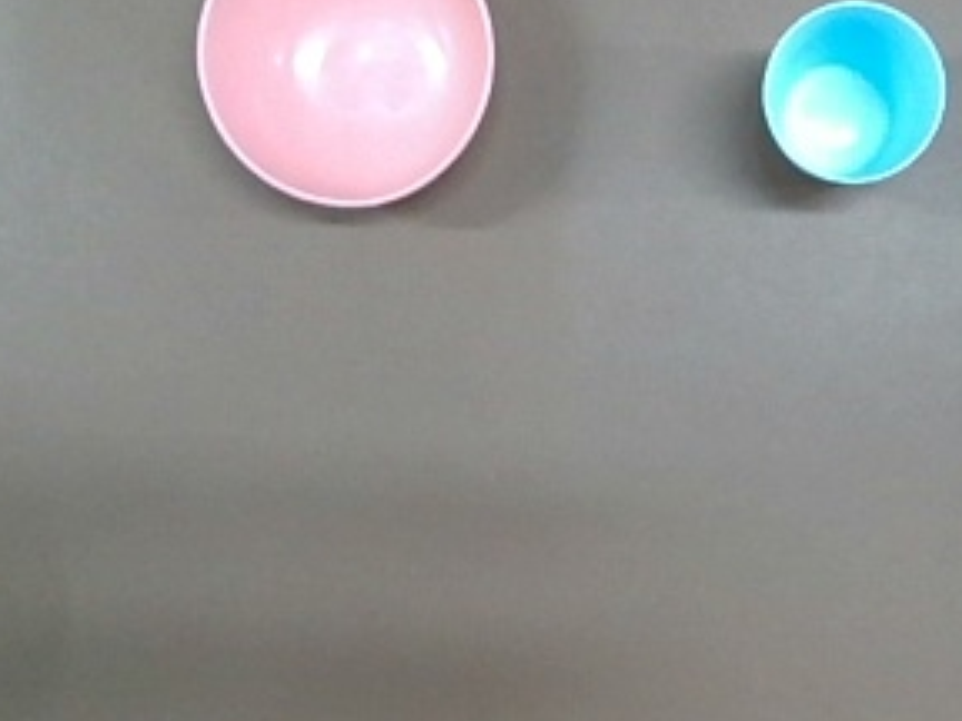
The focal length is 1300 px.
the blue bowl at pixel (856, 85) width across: 8.3 cm
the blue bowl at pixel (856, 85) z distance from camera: 62.0 cm
